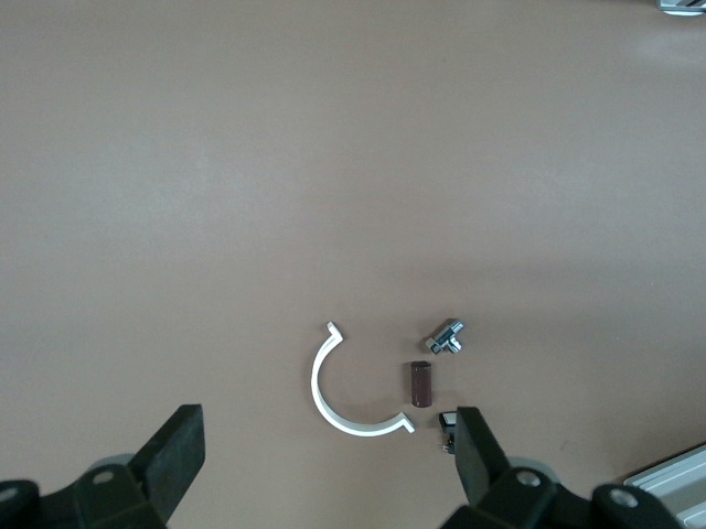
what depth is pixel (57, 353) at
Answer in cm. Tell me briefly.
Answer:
Pixel (57, 353) appears at a camera distance of 60.4 centimetres.
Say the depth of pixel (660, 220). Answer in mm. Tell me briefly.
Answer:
Seen from the camera, pixel (660, 220) lies at a depth of 634 millimetres.
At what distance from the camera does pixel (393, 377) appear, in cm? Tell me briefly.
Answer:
From where the picture was taken, pixel (393, 377) is about 63.3 centimetres away.
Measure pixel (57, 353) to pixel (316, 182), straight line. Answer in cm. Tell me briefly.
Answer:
Pixel (57, 353) and pixel (316, 182) sit about 44.1 centimetres from each other.
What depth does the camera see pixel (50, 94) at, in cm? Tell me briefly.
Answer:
In camera coordinates, pixel (50, 94) has a depth of 57.0 centimetres.
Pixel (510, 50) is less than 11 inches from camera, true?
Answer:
No.
